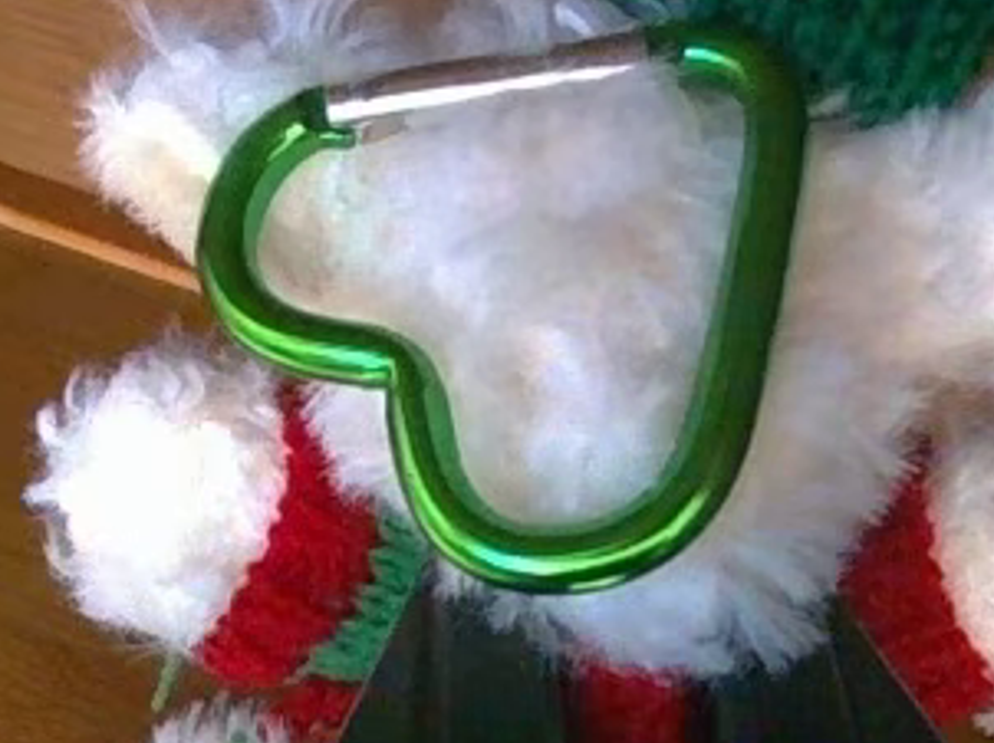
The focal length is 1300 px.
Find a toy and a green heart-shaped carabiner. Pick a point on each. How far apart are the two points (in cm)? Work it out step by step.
Toy: pixel (538, 235), depth: about 8.0 cm
Green heart-shaped carabiner: pixel (574, 557), depth: about 7.6 cm
Offset in the image plane: about 2.0 cm
Depth offset = 8.0 - 7.6 = 0.4 cm
Total distance = sqrt(offset in the image plane^2 + depth offset^2) = sqrt(2.0^2 + 0.4^2) = 2.0 cm
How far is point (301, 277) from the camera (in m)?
0.088
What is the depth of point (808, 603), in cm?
8.0
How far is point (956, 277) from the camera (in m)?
0.083
